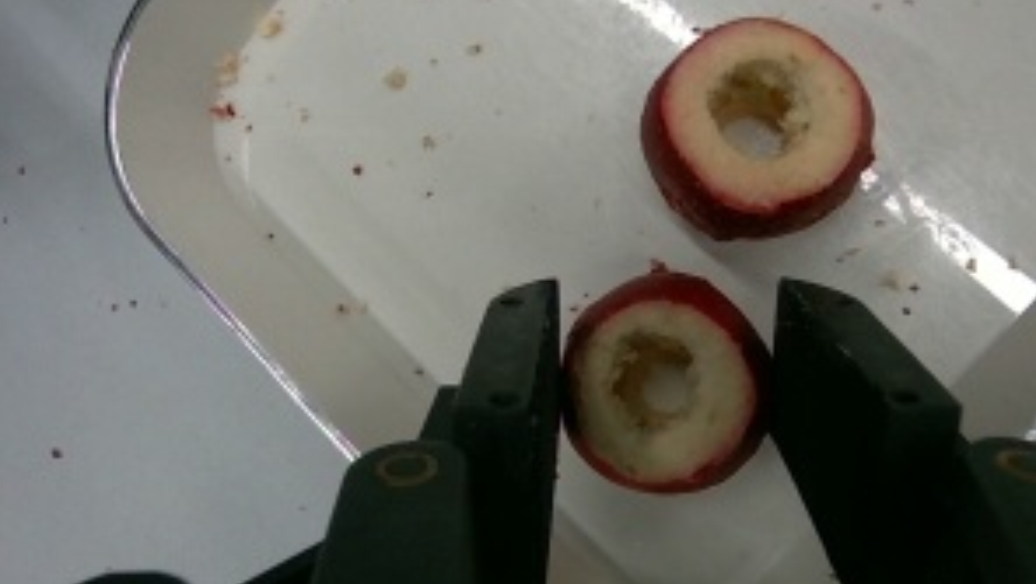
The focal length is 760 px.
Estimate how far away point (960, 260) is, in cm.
11.0
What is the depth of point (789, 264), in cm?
11.6
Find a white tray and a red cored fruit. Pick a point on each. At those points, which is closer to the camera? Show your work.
White tray: at (407, 29), depth ≈ 13.6 cm
Red cored fruit: at (757, 117), depth ≈ 10.4 cm
Compare the depths: 10.4 < 13.6
Answer: red cored fruit
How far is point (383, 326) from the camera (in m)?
0.135
